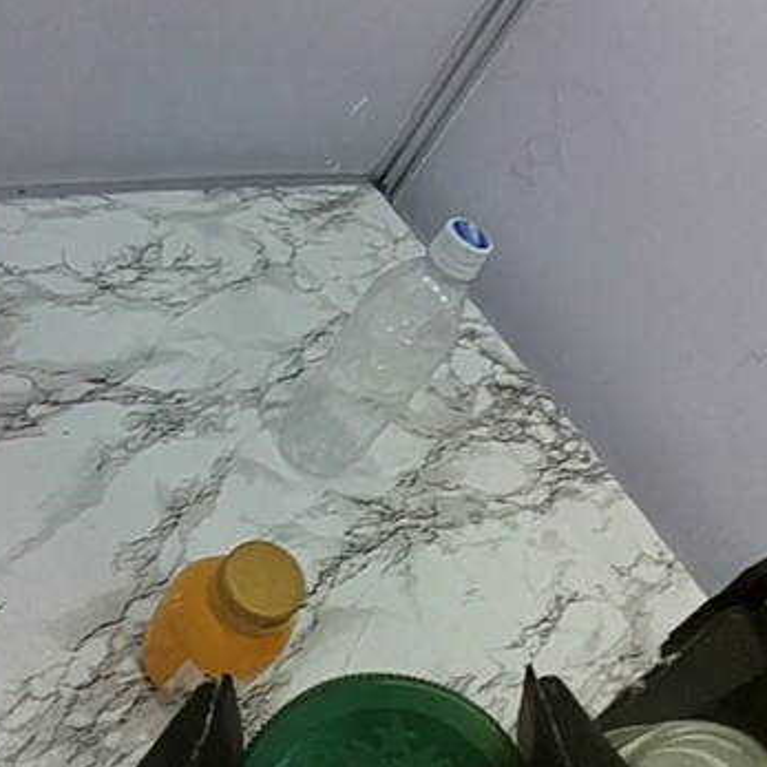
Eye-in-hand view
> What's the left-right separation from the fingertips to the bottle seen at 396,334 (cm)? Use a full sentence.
To line the gripper up with the bottle seen at 396,334, it needs to move 1.1 cm to the right.
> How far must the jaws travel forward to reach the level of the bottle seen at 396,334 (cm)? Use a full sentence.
The along-axis distance from the fingertips to the bottle seen at 396,334 works out to 33.7 cm.
